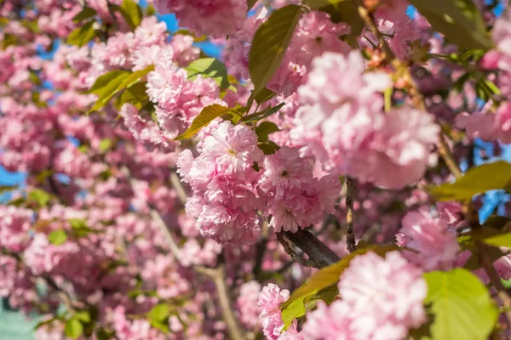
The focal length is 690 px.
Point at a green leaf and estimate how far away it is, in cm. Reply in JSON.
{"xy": [330, 274], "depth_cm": 48.2}
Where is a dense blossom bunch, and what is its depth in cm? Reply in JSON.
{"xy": [361, 124], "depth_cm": 42.0}
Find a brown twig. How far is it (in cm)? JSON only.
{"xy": [350, 213], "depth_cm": 62.2}
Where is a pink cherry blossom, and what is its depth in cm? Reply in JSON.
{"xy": [427, 240], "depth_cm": 45.9}
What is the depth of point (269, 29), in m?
0.520
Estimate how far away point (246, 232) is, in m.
0.684
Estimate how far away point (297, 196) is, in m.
0.627
